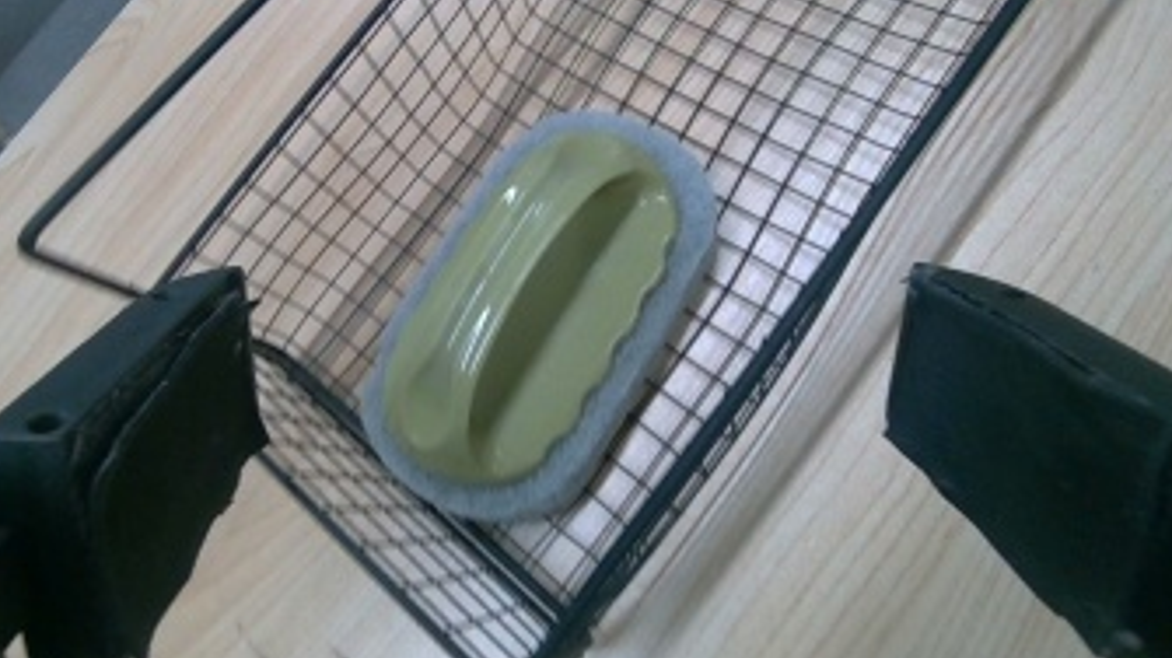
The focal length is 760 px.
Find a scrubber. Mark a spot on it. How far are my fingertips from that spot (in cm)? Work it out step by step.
Where the fingertips would meet: pixel (555, 309), depth ≈ 11.4 cm
Scrubber: pixel (537, 313), depth ≈ 21.6 cm
Forward = object depth − fingertip depth = 21.6 − 11.4 = 10.2 cm
Right of the fingertips ≈ 0.4 cm
Down from the fingertips ≈ 0.8 cm
Total distance = √(forward² + right² + down²) = √(10.2² + 0.4² + 0.8²) = 10.2 cm
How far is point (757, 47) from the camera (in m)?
0.267
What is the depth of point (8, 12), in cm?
146.5
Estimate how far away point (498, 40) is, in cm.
30.2
